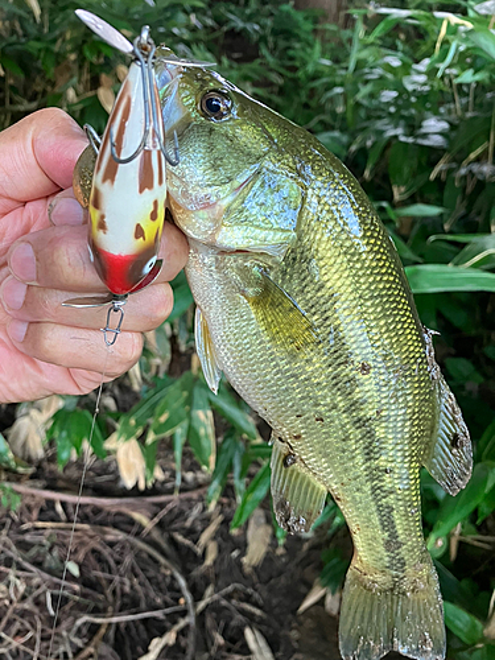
Query: Would you mind estimating how wide the fishing lure is?
A) 24.4 cm B) 5.6 cm C) 11.7 cm D) 2.7 cm
Result: D)
Query: From end to end, how long is the fishing lure?
A) 9.6 cm B) 18.9 cm
Result: A)
Query: From the image, estimate how long the treble hook at [148, 100] really is.
A) 7.2 cm B) 13.8 cm C) 1.9 cm D) 3.7 cm
Result: D)
Query: Determine the physical width of the green leaf at [202, 428].
Result: 1.7 cm
